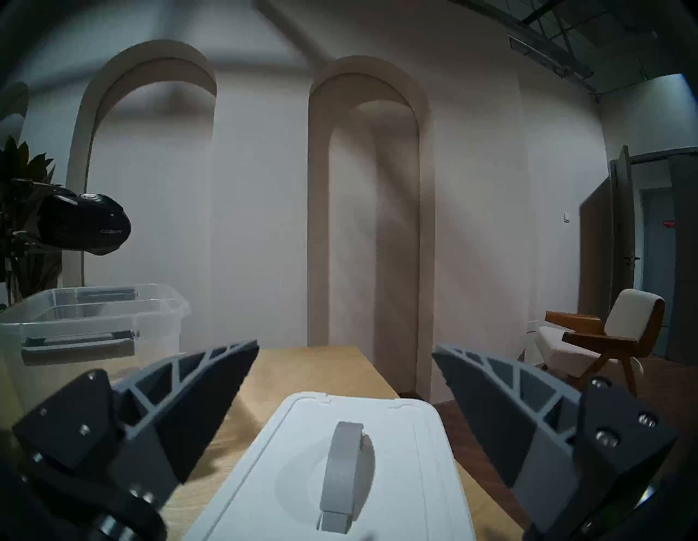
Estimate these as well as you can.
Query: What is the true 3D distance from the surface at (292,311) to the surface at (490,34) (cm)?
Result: 258.2 centimetres
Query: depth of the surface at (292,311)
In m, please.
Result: 1.415 metres
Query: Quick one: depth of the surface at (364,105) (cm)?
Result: 166.3 centimetres
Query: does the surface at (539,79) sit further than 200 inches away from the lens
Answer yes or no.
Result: no
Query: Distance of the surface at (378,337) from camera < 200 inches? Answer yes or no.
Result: yes
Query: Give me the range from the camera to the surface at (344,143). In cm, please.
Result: 163.9 centimetres
